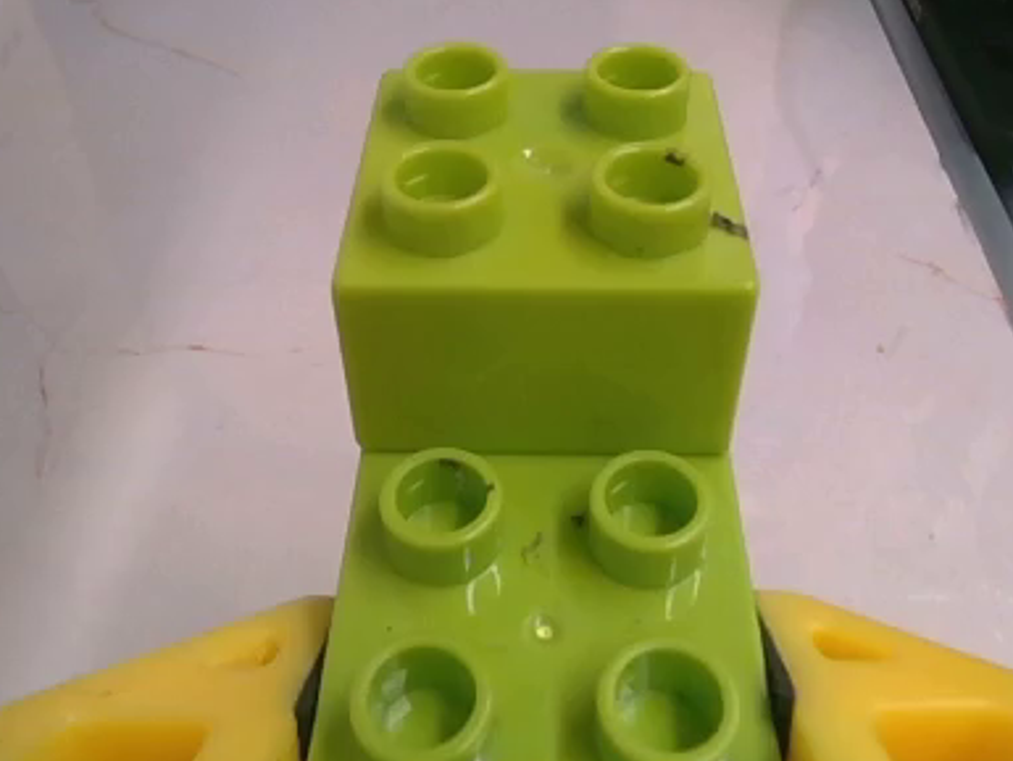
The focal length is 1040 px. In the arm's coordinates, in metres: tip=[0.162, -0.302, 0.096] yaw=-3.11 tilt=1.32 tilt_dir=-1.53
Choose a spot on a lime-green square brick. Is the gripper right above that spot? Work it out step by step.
Lime-green square brick: pixel (540, 256)
Going straight down, the gripper lands at: (547, 652)
Gap right in the picture ≈ 0.000 m
Gap up in the picture ≈ 0.010 m
Picture right, in the arm's axes = (cos(yaw), sin(yaw)) = (cos(-3.11), sin(-3.11)) = (-1.000, -0.032)
Picture up, in the arm's axes = (-sin(yaw), cos(yaw)) = (0.032, -1.000)
Move = gap right * picture right + gap up * picture up = 0.000 * (-1.000, -0.032) + 0.010 * (0.032, -1.000) = (0.000, -0.010) m
New position = tip + move = (0.162, -0.302) + (0.000, -0.010) = (0.162, -0.312) m
Distance to move = sqrt(0.000^2 + (-0.010)^2) = 0.010 m
Lined up (within 0.02 m)? 0.010 < 0.02, so yes
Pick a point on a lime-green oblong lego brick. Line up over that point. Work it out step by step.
Lime-green oblong lego brick: pixel (540, 651)
Going straight down, the gripper lands at: (547, 652)
Gap right in the picture ≈ 0.000 m
Gap up in the picture ≈ -0.011 m
Picture right, in the arm's axes = (cos(yaw), sin(yaw)) = (cos(-3.11), sin(-3.11)) = (-1.000, -0.032)
Picture up, in the arm's axes = (-sin(yaw), cos(yaw)) = (0.032, -1.000)
Move = gap right * picture right + gap up * picture up = 0.000 * (-1.000, -0.032) + (-0.011) * (0.032, -1.000) = (0.000, 0.011) m
New position = tip + move = (0.162, -0.302) + (0.000, 0.011) = (0.162, -0.291) m
Distance to move = sqrt(0.000^2 + 0.011^2) = 0.011 m
Already lined up (within 0.02 m)? 0.011 < 0.02, so yes
